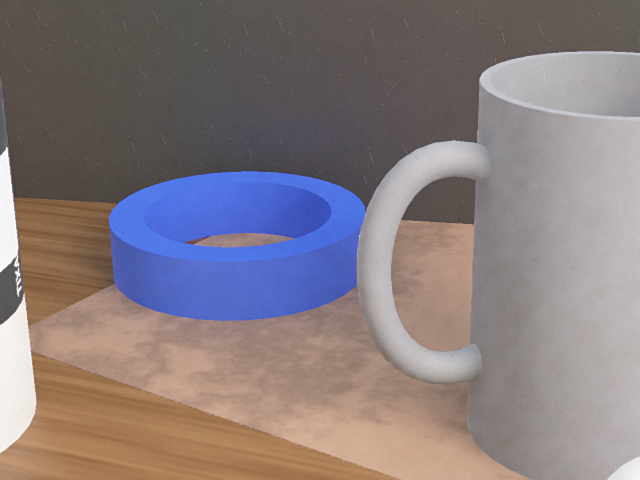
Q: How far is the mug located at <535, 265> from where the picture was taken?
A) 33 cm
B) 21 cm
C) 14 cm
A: A
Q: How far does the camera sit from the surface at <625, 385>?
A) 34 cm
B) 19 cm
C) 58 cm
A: A
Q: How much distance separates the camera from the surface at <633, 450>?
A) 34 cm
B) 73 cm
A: A
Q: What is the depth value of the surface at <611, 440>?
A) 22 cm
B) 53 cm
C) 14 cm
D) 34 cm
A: D
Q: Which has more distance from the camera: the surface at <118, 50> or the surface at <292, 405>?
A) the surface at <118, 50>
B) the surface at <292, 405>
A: A
